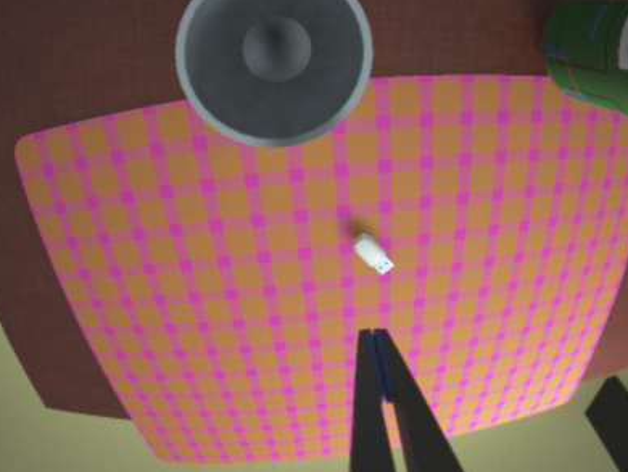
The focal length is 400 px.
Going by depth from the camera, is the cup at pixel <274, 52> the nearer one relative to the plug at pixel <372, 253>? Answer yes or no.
yes

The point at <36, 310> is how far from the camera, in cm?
approx. 29.1 centimetres

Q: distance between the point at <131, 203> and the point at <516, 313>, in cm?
approx. 33.6 centimetres

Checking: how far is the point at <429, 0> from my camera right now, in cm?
approx. 20.8 centimetres

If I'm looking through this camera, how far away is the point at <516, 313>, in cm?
approx. 33.1 centimetres

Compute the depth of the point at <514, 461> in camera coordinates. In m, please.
approx. 1.712 metres

